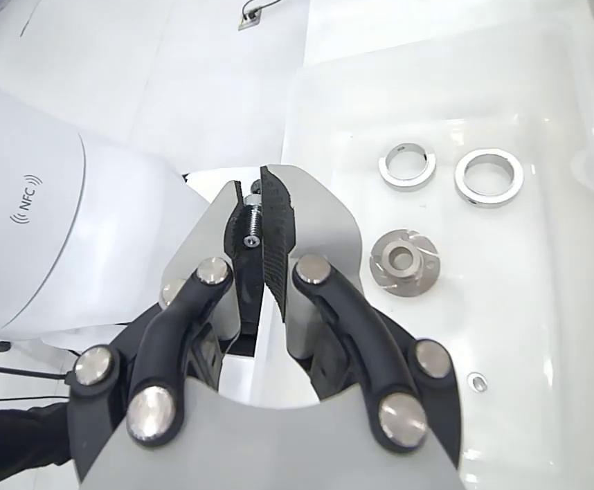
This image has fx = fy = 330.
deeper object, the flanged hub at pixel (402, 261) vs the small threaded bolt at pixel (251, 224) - the flanged hub
